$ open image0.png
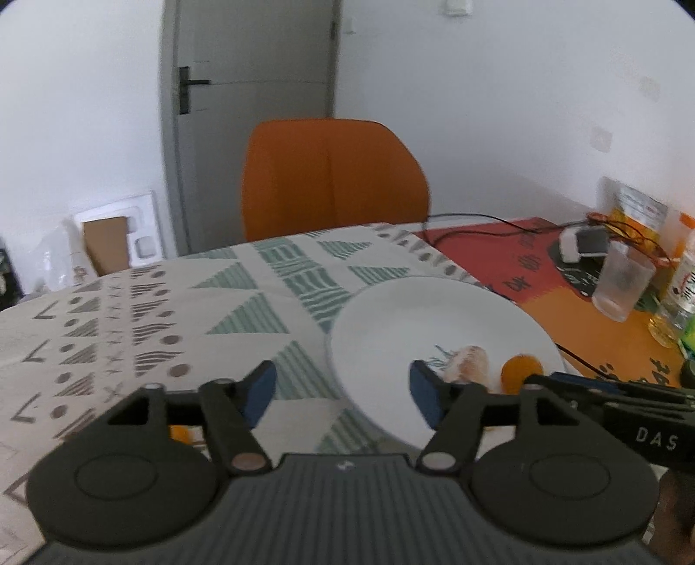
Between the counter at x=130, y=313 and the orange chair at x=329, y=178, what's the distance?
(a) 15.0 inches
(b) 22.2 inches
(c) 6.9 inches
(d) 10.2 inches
b
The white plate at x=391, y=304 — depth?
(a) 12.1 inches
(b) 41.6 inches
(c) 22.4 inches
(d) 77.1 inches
a
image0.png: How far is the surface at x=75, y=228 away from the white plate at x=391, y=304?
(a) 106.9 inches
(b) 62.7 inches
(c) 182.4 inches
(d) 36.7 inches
b
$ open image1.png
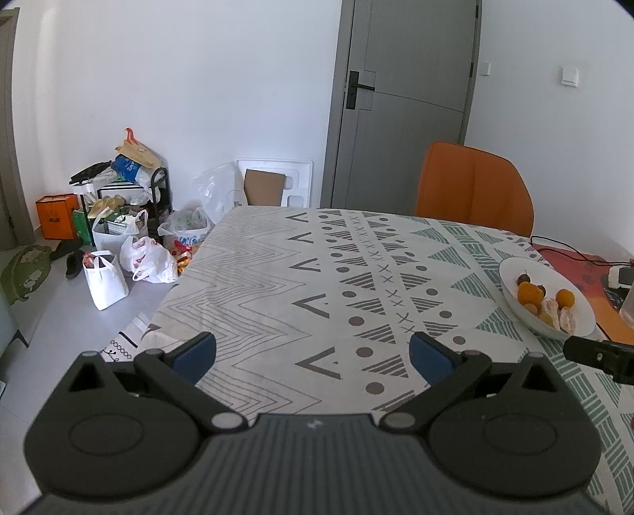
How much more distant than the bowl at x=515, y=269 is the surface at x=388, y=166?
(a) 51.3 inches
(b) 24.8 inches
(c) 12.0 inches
a
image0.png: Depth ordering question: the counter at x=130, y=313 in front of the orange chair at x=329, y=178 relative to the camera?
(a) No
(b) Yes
b
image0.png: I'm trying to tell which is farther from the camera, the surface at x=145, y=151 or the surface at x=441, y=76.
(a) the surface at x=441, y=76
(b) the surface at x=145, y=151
b
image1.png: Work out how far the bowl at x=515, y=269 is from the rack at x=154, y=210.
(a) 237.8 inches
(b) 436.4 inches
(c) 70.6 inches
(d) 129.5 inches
c
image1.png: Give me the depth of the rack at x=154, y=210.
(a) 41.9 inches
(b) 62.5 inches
b
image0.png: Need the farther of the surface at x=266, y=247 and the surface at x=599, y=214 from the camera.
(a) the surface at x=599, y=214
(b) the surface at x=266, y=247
a
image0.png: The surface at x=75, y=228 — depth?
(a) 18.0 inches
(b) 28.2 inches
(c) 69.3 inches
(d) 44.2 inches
d
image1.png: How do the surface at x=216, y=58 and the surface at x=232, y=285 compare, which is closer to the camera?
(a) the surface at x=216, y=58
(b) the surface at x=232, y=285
b
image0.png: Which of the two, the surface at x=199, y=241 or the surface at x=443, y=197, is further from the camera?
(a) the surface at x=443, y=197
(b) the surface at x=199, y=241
b
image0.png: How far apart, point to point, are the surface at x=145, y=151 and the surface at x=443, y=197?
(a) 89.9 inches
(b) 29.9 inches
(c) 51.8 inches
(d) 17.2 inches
c
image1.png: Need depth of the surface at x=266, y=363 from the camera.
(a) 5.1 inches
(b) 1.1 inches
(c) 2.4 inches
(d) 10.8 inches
d
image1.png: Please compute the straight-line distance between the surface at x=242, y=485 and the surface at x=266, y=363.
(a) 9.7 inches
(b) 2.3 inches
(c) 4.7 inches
a
